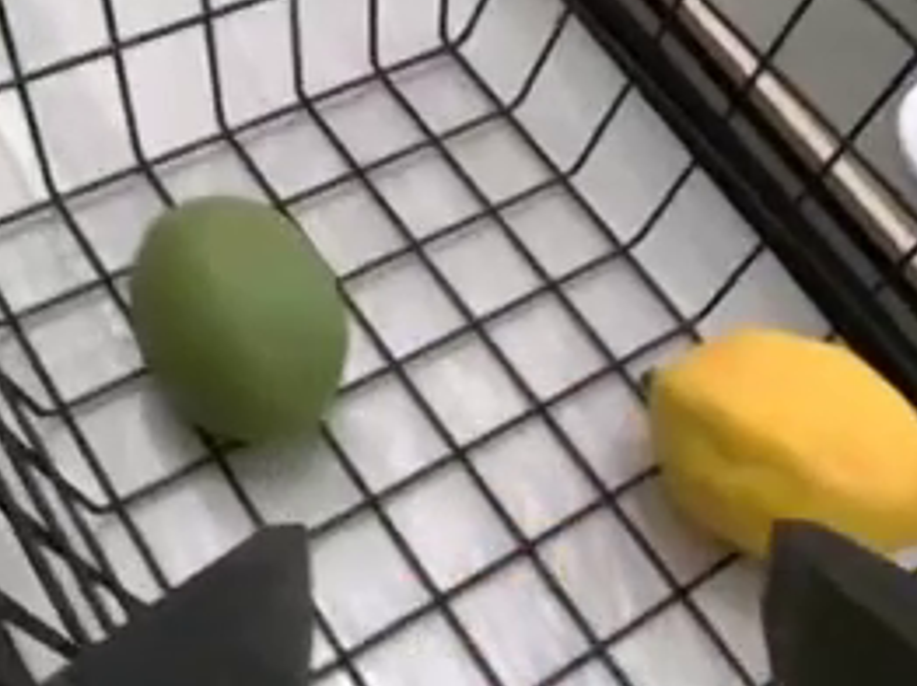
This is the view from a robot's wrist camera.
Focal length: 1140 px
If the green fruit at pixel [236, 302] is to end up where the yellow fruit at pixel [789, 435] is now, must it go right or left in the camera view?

right

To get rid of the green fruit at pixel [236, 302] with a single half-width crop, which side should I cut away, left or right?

left

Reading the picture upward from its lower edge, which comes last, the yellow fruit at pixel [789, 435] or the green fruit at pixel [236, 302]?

the green fruit

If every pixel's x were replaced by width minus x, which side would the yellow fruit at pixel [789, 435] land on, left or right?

left

